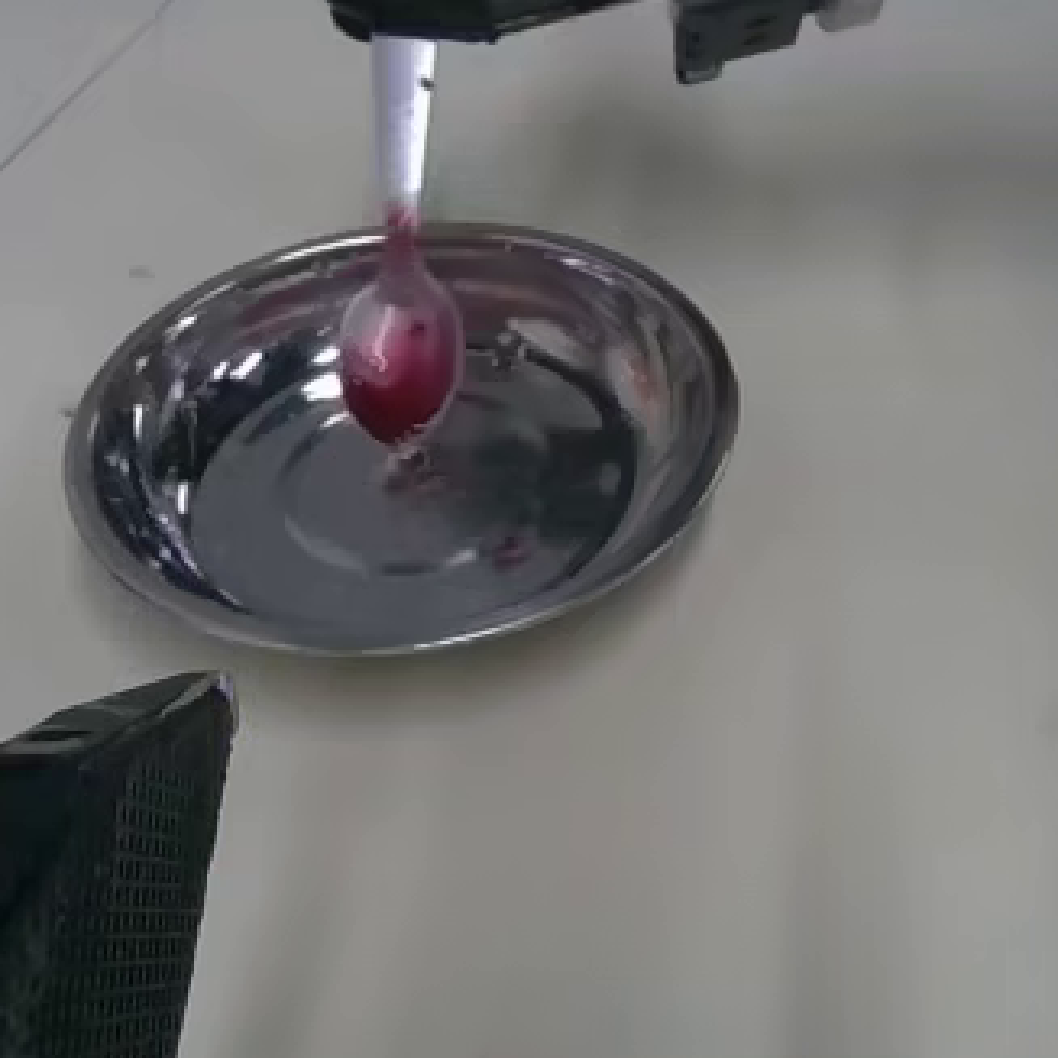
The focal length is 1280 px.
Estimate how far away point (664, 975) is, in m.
0.200
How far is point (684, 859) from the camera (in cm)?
21.4
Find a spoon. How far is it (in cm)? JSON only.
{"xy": [399, 328], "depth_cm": 27.8}
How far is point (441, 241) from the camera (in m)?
0.306
